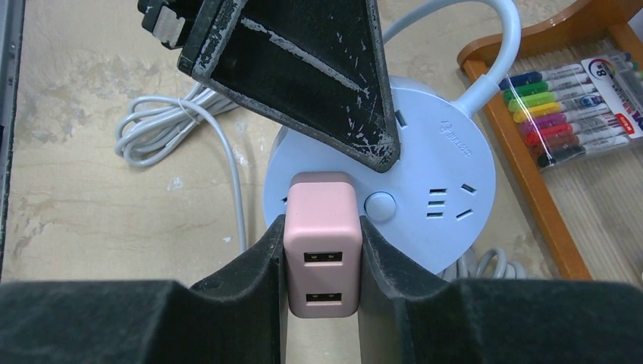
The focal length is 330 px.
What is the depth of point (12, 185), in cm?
35.4
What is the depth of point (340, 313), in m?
0.118
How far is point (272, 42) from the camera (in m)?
0.103
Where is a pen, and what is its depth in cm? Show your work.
Location: (590, 100)
Edges: (514, 113), (602, 102)
Apparent span = sqrt((602 - 514)**2 + (113 - 102)**2) = 89 px
Physical span ~ 8.5 cm
Distance from the camera = focal length * physical span / apparent span = 330 * 8.5 / 89 = 31.5 cm
